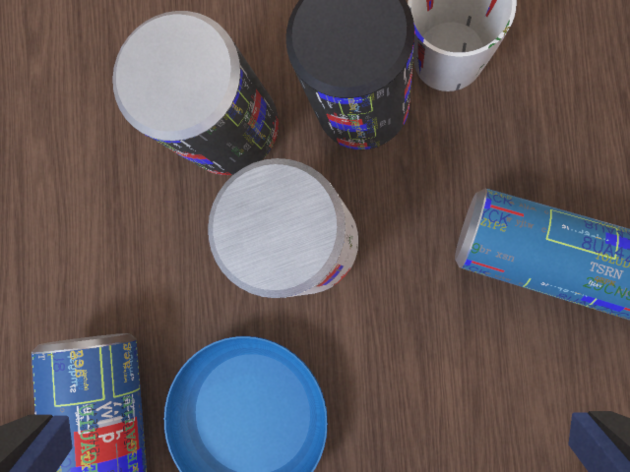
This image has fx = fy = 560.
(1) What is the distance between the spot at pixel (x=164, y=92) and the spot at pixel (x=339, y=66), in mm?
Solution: 98 millimeters
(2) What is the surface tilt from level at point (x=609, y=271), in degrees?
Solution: 11 degrees
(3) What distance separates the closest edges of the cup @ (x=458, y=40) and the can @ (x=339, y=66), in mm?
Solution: 6 millimeters
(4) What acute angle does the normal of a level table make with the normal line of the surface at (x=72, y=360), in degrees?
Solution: 16 degrees
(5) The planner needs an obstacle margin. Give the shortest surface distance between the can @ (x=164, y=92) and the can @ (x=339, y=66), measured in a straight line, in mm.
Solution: 28 millimeters
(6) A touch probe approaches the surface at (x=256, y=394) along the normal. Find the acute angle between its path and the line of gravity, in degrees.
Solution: 0 degrees
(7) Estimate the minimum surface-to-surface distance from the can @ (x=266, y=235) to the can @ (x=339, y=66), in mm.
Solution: 35 millimeters
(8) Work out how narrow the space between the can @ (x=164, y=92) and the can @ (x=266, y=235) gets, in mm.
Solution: 29 millimeters
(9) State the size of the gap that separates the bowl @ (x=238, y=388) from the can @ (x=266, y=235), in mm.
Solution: 33 millimeters
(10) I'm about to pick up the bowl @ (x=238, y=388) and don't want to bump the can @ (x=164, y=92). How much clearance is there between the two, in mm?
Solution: 115 millimeters
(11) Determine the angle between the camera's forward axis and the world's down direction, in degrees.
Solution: 9 degrees
